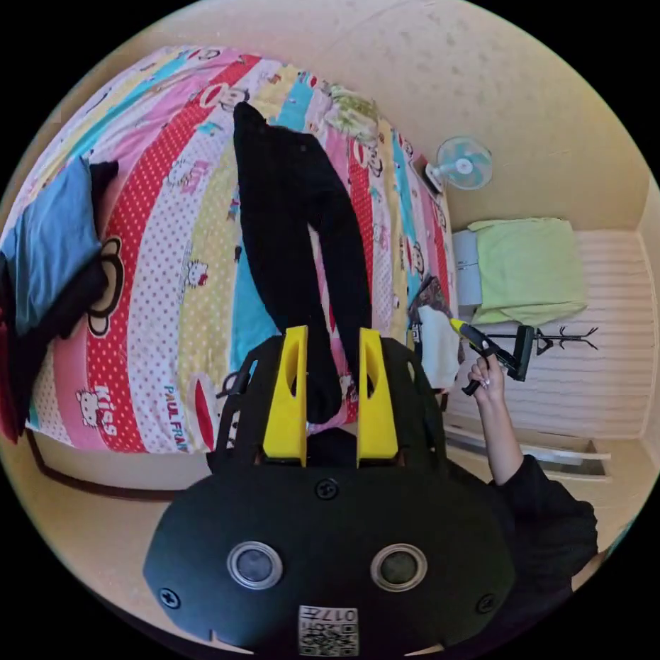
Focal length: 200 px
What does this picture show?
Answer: It shows a fisheye view of a bedroom with clothes on a brightly patterned bed and a black and yellow gripper in the foreground.
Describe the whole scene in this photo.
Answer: A hand-held gripper with yellow jaws is held over a bed with a colorful striped and patterned cover, where dark pants are laid out and other clothes are piled nearby. On the right, a person in a dark sleeve holds another device with a yellow tip. A small fan and a light green cloth are in the background.
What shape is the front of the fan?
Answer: The front of the fan is round.
How far away from the viewer does the surface at (334, 292) sit, in cm? Don't use digits.
Answer: Forty-six centimetres
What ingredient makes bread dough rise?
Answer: Yeast
